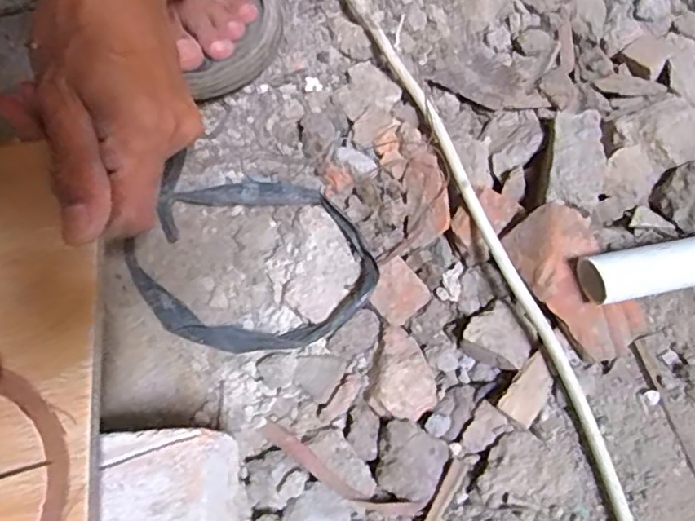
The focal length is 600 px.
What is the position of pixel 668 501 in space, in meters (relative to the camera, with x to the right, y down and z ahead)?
(0.192, 0.145, 0.336)

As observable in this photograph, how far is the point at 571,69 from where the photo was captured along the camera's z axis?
1.498ft

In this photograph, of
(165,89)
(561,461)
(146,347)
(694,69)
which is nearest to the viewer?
(165,89)

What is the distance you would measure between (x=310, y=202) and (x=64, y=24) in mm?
175

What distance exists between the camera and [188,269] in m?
0.423

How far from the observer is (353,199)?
42.8 centimetres

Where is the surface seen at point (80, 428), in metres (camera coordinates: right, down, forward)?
(-0.118, 0.075, 0.289)

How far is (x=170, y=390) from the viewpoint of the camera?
40.1cm

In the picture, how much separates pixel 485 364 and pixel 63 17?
0.311 m

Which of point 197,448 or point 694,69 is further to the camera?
point 694,69

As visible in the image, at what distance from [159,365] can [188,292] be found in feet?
0.165

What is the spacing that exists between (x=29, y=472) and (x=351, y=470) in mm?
173

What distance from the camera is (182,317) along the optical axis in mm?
407

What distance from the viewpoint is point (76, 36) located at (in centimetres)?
29.7

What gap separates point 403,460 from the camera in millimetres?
365

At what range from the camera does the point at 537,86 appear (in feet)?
1.476

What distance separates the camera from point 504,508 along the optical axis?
350 mm

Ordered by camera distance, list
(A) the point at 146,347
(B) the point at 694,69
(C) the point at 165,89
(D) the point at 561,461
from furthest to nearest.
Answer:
(B) the point at 694,69 → (A) the point at 146,347 → (D) the point at 561,461 → (C) the point at 165,89

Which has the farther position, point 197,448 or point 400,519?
point 400,519

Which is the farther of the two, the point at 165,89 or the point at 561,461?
the point at 561,461

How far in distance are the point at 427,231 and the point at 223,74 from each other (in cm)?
18.1

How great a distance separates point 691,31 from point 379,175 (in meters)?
0.299

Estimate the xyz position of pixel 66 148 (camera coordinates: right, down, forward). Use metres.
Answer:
(-0.132, -0.054, 0.307)
